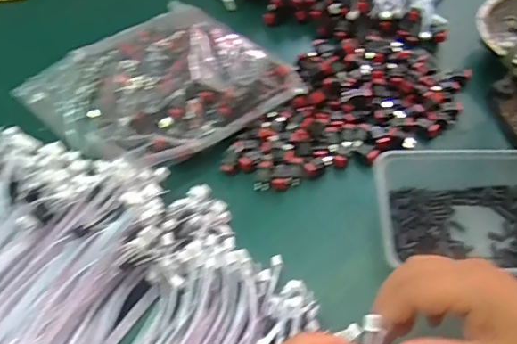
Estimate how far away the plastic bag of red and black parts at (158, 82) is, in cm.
46.9
